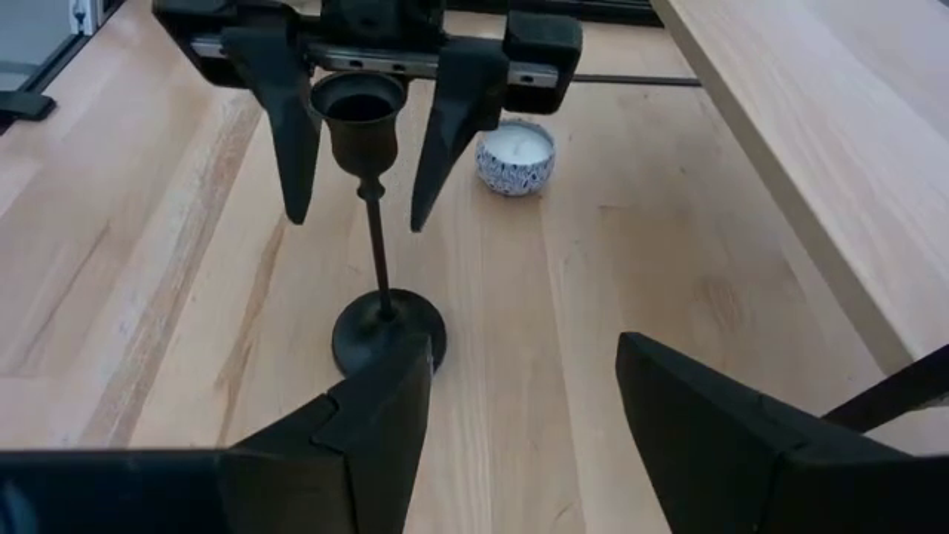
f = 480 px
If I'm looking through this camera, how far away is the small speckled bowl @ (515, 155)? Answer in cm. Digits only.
35.7
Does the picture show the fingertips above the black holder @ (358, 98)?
no
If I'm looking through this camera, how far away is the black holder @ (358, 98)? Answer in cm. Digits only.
16.7
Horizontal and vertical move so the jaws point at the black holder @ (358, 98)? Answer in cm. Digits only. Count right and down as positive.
-5.2, -5.3
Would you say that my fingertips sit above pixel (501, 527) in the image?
yes
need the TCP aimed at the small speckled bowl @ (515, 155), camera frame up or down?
up
